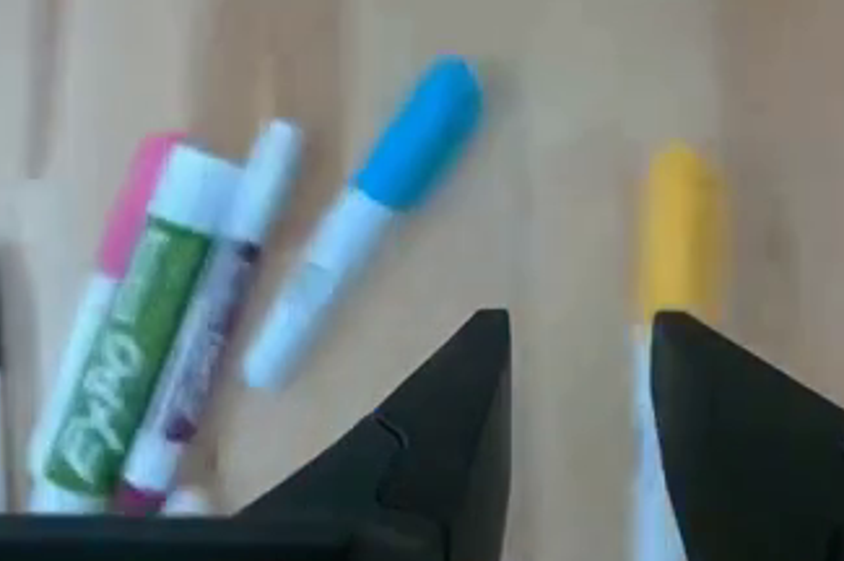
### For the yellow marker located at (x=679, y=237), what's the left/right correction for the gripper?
right 25 mm

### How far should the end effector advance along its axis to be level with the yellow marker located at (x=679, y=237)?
roughly 58 mm

